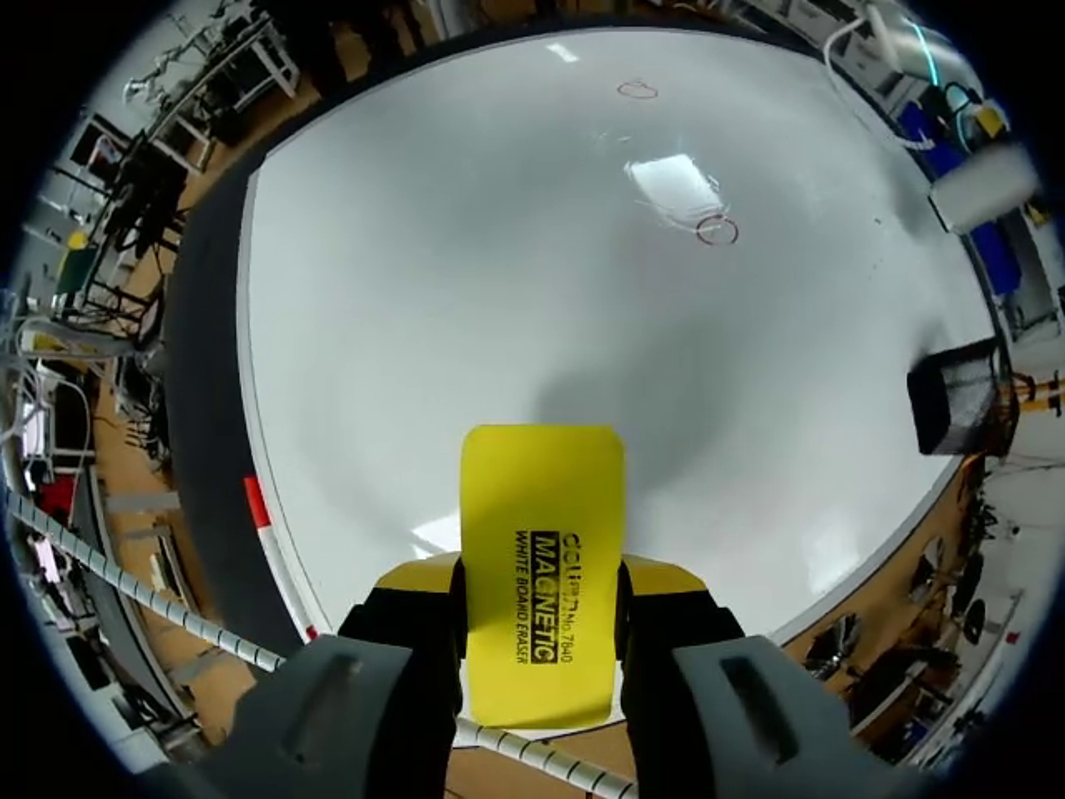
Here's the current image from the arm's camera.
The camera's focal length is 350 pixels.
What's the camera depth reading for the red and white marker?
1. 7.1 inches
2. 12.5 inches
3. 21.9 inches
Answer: 1
